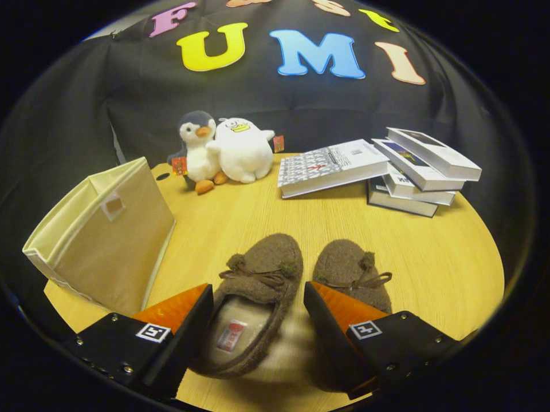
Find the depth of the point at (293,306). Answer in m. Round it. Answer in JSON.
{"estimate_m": 0.20}
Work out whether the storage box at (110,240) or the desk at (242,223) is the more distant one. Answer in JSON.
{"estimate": "desk"}
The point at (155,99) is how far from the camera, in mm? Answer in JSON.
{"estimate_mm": 514}
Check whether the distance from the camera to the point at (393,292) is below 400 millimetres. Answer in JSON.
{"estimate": true}
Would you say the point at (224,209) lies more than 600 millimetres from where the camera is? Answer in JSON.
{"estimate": false}
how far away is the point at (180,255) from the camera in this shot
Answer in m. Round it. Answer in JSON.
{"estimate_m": 0.29}
